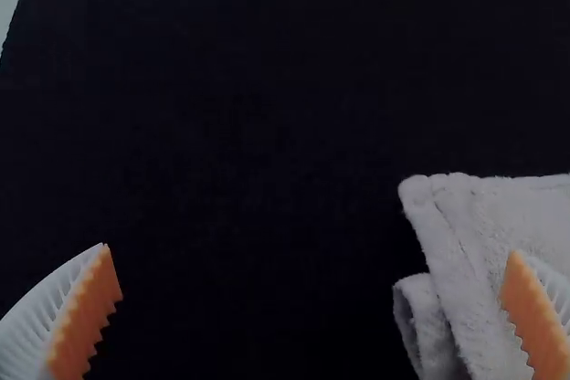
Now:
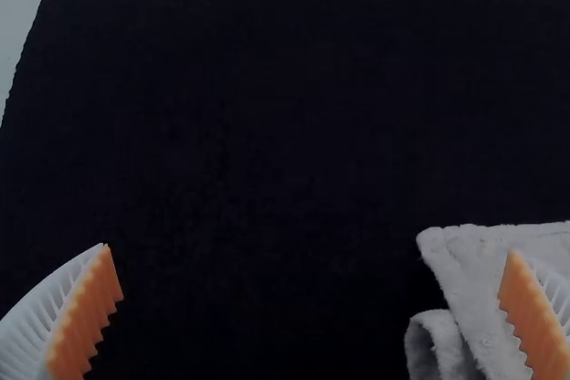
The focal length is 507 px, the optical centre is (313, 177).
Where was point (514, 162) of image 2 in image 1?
[529, 95]
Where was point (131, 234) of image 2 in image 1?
[119, 197]
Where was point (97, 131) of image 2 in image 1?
[83, 97]
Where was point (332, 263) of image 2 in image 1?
[337, 212]
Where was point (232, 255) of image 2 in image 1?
[228, 210]
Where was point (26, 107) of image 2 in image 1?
[13, 82]
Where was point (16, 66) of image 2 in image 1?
[3, 45]
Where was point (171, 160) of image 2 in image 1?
[160, 116]
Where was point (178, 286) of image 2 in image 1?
[170, 249]
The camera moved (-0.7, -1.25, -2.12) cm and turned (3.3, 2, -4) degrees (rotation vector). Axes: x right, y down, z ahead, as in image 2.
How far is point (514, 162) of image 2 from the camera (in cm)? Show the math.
Match in image 1: (529, 95)
Lens distortion: too large to triangulate
Estimated depth ~ 26.8 cm
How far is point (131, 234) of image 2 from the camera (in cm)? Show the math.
Match in image 1: (119, 197)
Lens distortion: too large to triangulate
Estimated depth ~ 22.9 cm
